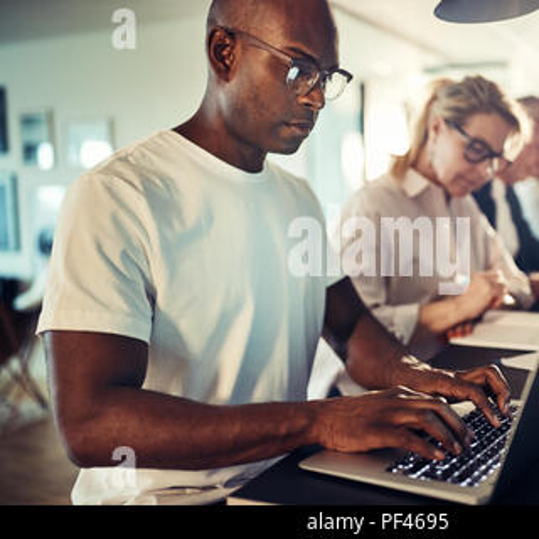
- From the camera, how far is the open laptop?
1: 50cm
2: 95cm
- 2
- Depth reading at the background man's eyeglasses at (302, 69)?
1: 125cm
2: 183cm
3: 269cm
4: 393cm
- 1
- Measure the straight-line distance from the open laptop at (529, 415) to the laptop keyboard at (467, 458).
1: 3cm
2: 6cm
3: 12cm
4: 1cm
- 3
